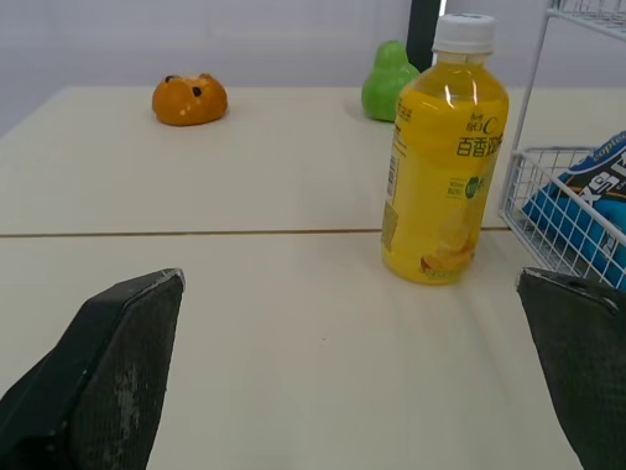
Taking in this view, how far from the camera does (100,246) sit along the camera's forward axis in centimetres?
34.1

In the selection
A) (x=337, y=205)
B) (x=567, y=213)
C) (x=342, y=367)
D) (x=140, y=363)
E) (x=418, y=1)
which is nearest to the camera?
(x=140, y=363)

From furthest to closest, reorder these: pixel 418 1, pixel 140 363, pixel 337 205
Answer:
1. pixel 418 1
2. pixel 337 205
3. pixel 140 363

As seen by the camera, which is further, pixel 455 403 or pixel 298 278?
pixel 298 278

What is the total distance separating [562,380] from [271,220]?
30.0 centimetres

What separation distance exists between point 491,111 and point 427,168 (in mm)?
44

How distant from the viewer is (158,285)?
8.8 cm

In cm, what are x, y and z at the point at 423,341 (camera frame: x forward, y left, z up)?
(26.6, -6.1, -5.8)

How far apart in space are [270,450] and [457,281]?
16.5 centimetres

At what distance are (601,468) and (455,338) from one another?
19.9 centimetres

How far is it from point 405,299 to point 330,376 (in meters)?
0.078

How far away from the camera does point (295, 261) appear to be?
0.329 metres

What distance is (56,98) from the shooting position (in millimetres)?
636

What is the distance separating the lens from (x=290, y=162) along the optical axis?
468 mm

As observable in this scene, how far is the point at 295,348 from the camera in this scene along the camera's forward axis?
26.1 centimetres

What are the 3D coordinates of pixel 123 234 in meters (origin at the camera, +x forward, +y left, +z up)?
(0.354, 0.138, 0.001)

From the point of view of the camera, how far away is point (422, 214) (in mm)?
285

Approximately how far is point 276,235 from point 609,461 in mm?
294

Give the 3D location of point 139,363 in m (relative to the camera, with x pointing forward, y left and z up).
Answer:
(0.076, 0.027, -0.020)

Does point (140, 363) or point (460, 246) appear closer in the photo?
point (140, 363)

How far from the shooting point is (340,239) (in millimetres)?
354

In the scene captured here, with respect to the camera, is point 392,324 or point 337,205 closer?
point 392,324

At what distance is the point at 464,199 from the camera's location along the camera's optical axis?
0.277 metres
